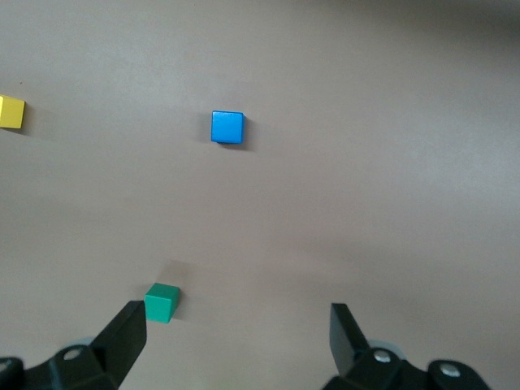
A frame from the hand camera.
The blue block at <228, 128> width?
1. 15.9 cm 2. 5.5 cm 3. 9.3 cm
2
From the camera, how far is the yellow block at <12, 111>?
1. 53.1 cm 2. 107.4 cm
1
